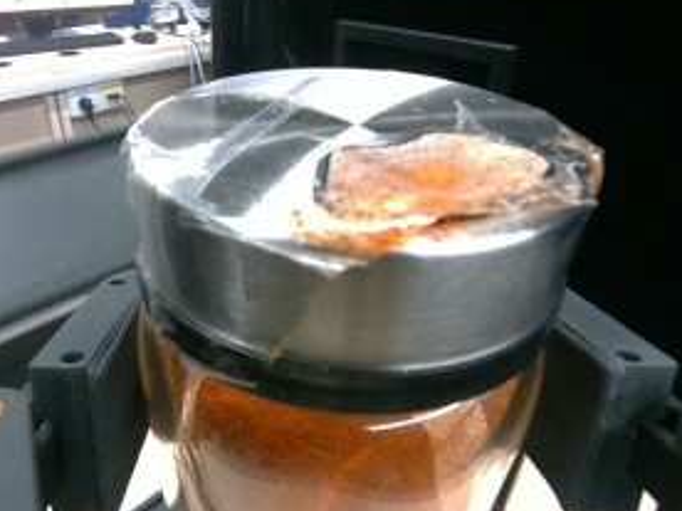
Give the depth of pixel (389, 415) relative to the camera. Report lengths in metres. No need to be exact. Looks like 0.06 m.
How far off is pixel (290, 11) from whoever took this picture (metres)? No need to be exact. The camera is 1.15 m from pixel (290, 11).
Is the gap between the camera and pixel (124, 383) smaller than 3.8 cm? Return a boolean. false
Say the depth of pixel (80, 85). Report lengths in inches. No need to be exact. Close to 58 in.
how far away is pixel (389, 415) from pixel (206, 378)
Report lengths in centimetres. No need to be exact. That's roughly 2 cm.
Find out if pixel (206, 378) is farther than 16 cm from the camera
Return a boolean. false
